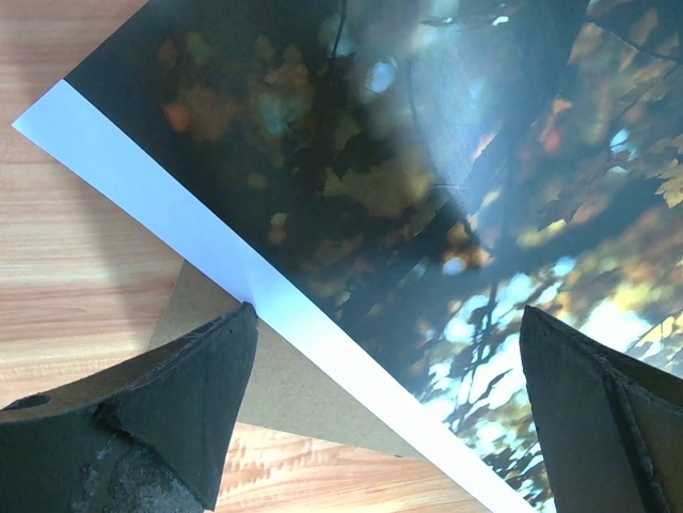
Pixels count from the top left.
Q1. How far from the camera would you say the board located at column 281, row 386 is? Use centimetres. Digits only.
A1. 17.4

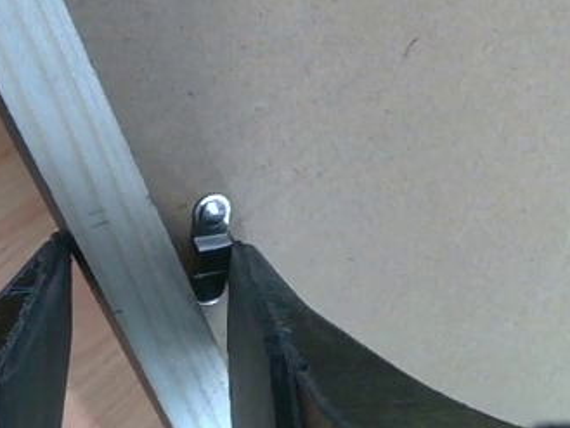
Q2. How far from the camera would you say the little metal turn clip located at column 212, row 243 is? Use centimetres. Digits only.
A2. 15.3

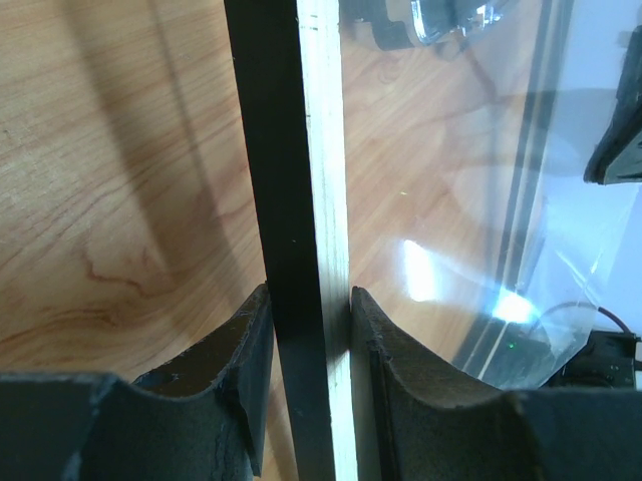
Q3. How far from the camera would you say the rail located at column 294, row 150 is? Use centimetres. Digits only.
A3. 10.3

